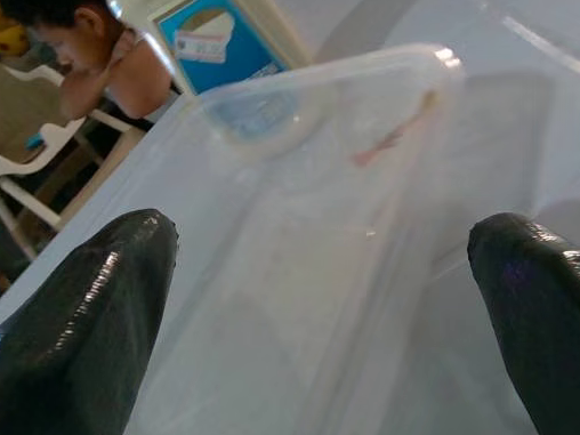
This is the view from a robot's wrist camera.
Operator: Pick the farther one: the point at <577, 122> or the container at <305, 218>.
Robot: Farther: the container at <305, 218>
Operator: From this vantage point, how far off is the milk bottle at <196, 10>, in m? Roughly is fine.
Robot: That's 0.19m.
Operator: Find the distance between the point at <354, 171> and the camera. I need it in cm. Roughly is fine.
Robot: 18cm from the camera.
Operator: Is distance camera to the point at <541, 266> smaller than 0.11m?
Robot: yes
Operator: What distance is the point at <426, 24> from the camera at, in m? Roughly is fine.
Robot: Estimated at 0.22m.
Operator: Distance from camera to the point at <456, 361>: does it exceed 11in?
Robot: no
